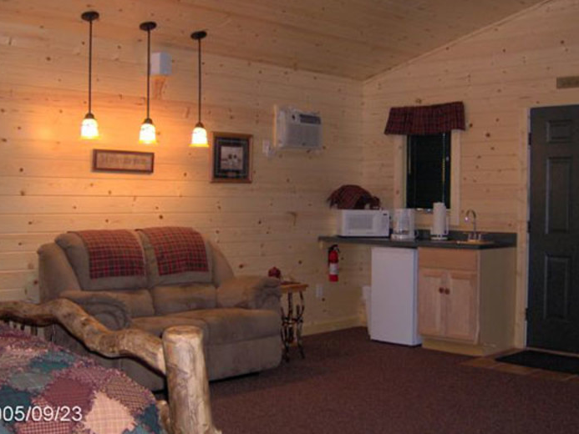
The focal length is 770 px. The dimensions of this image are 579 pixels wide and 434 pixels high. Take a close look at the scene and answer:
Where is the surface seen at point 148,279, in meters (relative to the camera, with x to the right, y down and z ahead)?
(-0.97, 0.43, 5.27)

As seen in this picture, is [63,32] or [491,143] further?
[491,143]

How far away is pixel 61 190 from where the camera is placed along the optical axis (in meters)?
5.27

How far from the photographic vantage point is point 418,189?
710cm

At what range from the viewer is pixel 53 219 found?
17.2ft

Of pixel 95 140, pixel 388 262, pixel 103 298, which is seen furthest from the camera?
pixel 388 262

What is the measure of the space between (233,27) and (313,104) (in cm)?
150

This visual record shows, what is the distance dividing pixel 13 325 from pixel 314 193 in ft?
10.5

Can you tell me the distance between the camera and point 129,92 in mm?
5624

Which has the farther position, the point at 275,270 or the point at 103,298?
the point at 275,270

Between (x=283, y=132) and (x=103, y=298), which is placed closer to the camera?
(x=103, y=298)

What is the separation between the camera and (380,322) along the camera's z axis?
6.61 meters

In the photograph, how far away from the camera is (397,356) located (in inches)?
237

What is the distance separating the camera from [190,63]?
236 inches

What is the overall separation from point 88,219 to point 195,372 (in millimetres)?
3593

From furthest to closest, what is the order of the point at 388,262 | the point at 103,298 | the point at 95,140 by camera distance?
the point at 388,262, the point at 95,140, the point at 103,298

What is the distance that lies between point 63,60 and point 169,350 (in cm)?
371

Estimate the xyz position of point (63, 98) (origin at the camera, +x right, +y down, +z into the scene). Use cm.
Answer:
(-154, -81, 526)

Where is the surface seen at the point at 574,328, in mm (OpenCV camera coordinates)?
(2231, 874, 6110)

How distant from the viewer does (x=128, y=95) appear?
5620mm

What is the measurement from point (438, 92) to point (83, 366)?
5.48 meters

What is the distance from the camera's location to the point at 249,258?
254 inches

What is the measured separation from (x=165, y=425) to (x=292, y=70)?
5.03m
